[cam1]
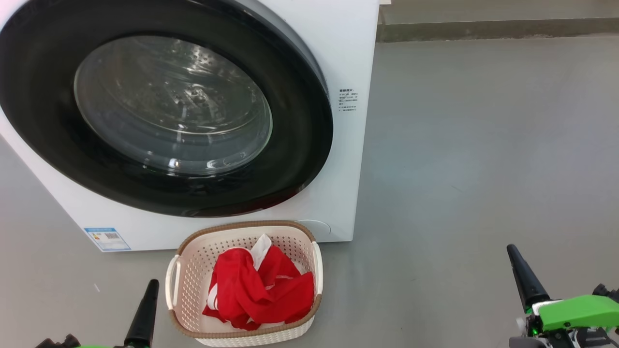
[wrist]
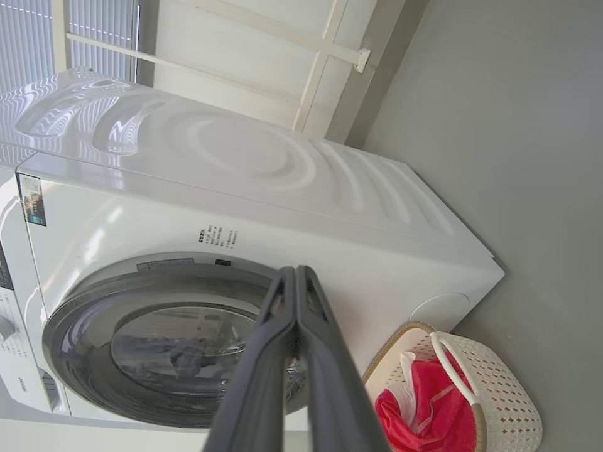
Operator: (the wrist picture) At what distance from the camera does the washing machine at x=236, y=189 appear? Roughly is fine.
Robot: 48 centimetres
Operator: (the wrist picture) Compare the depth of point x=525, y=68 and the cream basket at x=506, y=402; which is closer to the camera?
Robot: the cream basket at x=506, y=402
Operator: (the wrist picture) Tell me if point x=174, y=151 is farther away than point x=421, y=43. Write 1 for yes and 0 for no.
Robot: 0
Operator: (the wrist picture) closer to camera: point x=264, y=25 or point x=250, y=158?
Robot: point x=250, y=158
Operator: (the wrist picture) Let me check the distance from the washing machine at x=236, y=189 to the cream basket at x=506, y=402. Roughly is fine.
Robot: 48 centimetres
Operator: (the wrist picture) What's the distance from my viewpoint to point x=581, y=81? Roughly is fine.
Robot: 53 centimetres
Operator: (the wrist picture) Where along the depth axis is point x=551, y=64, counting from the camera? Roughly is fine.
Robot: 59 centimetres
